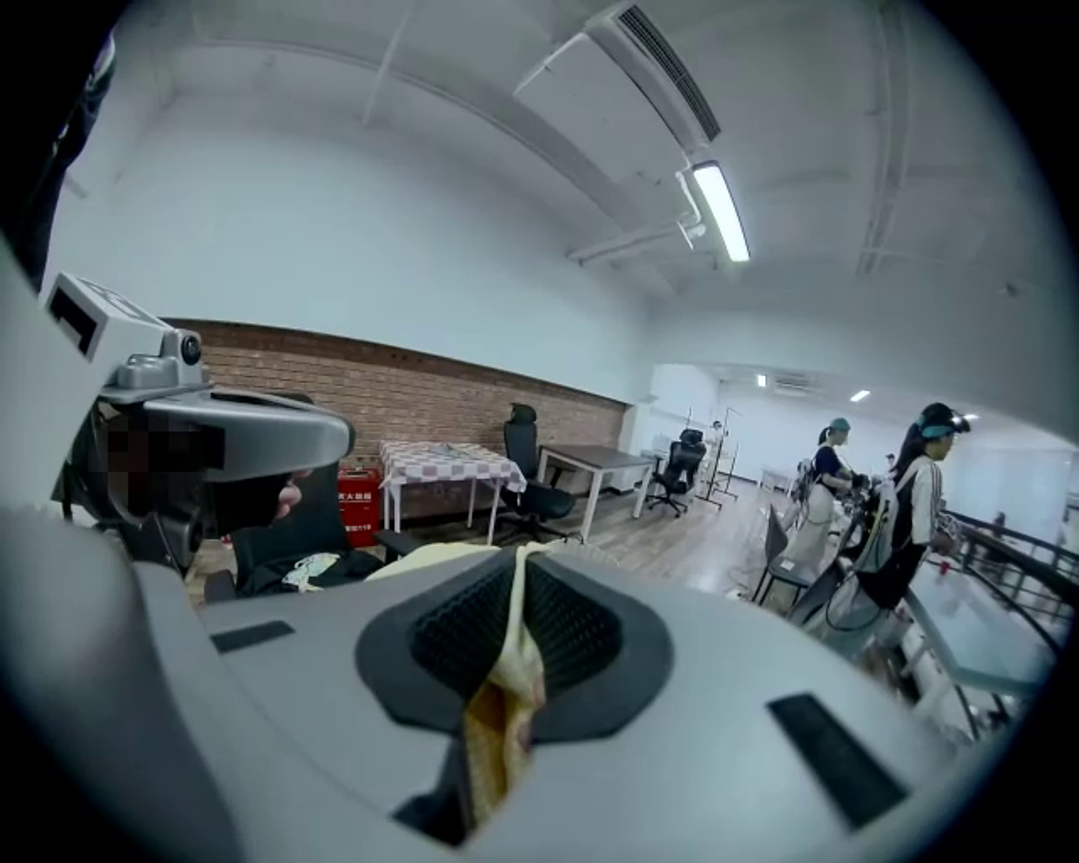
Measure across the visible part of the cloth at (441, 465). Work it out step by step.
Actual size ≈ 85.9 cm
Endpoints: (384, 462), (519, 469)
Apparent size = sqrt((519 - 384)^2 + (469 - 462)^2) = 135 px
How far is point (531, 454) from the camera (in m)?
2.228
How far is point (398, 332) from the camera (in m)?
1.522
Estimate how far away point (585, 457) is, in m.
2.389
